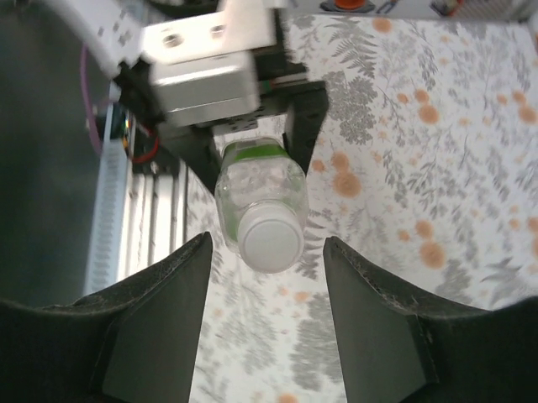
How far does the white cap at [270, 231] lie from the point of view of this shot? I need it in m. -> About 0.158 m from the camera.
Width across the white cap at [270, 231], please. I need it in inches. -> About 1.2 in across.
